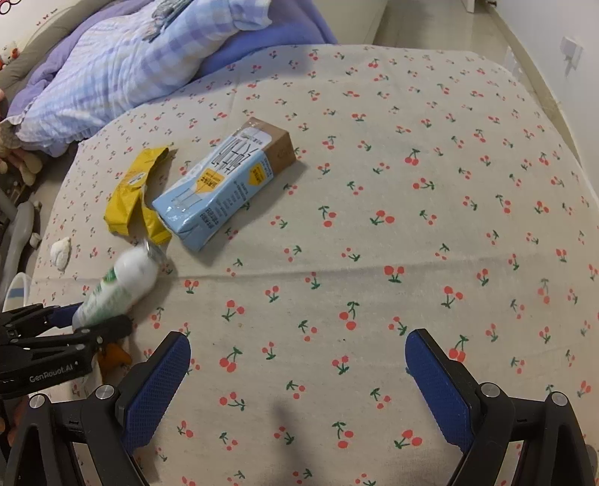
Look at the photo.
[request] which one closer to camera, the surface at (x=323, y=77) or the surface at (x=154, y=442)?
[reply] the surface at (x=154, y=442)
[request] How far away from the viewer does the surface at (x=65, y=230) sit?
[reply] 292 millimetres
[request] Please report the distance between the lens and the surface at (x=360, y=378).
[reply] 161 millimetres
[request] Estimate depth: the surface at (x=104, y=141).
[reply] 361 millimetres
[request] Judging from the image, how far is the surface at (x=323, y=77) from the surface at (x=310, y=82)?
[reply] 19 millimetres
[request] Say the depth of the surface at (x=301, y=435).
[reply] 151 millimetres
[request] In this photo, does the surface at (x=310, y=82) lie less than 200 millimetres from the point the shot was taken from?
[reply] no
